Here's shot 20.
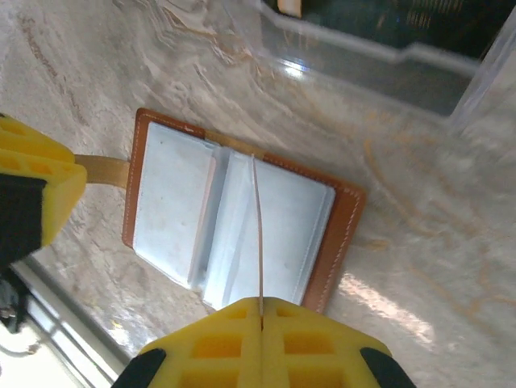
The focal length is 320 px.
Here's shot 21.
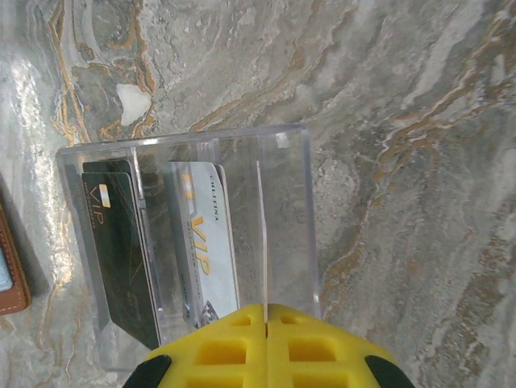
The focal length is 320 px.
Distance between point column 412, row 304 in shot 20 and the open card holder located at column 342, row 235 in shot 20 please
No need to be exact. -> Estimated: 5 cm.
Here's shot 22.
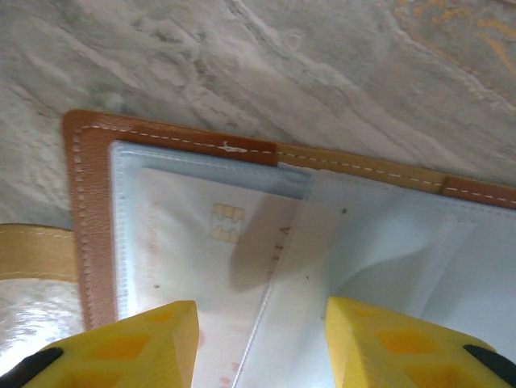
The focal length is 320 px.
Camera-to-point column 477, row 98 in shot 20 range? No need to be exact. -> That's 12 cm.
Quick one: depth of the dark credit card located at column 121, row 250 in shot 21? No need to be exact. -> Looks like 15 cm.
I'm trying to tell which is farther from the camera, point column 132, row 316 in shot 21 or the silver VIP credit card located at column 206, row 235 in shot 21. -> I'd go with point column 132, row 316 in shot 21.
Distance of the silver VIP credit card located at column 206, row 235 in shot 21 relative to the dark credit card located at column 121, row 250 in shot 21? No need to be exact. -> 5 cm or so.
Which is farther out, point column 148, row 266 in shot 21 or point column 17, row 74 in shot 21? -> Point column 17, row 74 in shot 21, it's more distant.
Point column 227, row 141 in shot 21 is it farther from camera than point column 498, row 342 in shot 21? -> no
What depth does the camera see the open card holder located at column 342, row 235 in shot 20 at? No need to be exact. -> Somewhere near 15 cm.
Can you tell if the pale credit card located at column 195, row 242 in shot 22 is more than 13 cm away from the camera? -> no
